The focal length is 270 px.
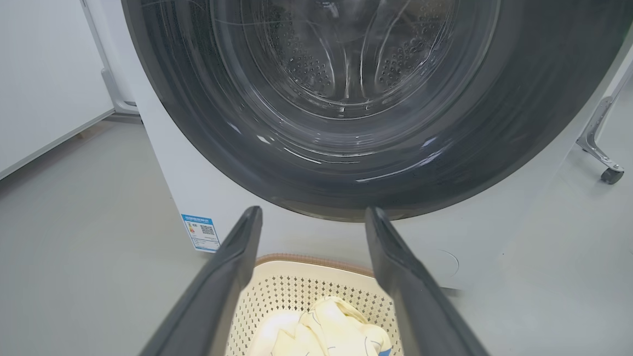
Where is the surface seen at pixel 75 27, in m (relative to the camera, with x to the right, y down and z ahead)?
(-0.841, -0.527, 0.882)

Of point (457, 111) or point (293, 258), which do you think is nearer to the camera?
point (457, 111)

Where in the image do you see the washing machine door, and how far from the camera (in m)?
[182, 122], 0.349 m

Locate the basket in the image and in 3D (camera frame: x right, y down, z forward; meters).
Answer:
(314,260), at (-0.004, 0.132, 0.434)

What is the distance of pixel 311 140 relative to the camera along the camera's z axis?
0.390 metres

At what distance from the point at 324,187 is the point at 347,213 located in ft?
0.179

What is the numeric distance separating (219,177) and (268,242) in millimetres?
161

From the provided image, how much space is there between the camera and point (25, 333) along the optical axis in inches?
18.15

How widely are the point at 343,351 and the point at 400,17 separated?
1.379 ft

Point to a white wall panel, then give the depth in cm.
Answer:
(18, 67), 72.9 cm

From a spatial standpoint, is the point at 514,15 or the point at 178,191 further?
the point at 178,191

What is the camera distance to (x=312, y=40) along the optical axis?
342 mm

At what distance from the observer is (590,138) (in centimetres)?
92.1

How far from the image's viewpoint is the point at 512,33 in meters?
0.247

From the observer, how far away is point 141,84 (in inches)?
14.03

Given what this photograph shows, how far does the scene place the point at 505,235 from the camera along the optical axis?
414 millimetres

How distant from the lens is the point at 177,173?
1.472 ft

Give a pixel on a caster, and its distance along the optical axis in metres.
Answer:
(612, 175), 0.835 metres

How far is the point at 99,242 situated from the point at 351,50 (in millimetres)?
720

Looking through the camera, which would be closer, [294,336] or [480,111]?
[480,111]

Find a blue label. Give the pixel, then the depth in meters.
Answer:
(202, 231), 0.537 meters

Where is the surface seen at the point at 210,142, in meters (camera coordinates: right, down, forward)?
(-0.143, -0.047, 0.362)

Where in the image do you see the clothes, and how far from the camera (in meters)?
[324, 340], 0.368 meters
